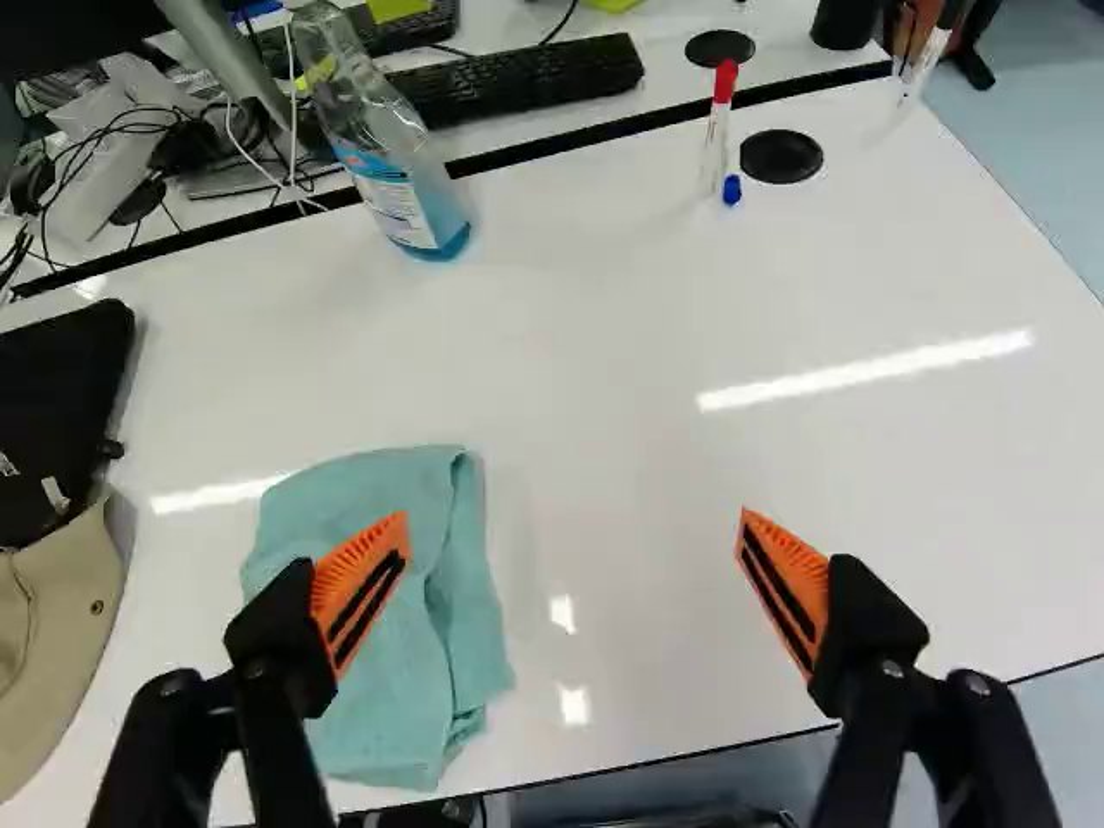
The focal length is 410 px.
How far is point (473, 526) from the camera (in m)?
0.320
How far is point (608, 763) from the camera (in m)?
0.259
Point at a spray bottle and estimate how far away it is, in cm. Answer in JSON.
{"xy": [445, 226], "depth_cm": 41.9}
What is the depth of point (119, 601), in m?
0.339
